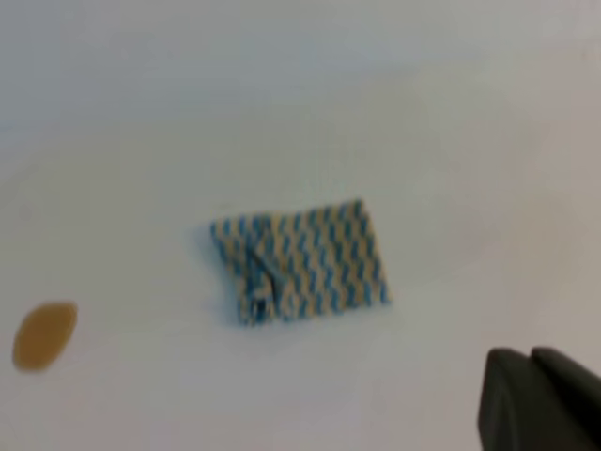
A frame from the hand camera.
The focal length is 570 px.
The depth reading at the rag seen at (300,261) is 18.2 in.
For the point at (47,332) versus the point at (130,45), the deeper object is the point at (130,45).
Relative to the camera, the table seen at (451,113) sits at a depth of 21.2 in.
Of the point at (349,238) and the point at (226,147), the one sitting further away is the point at (226,147).
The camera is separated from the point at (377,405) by 15.5 in.
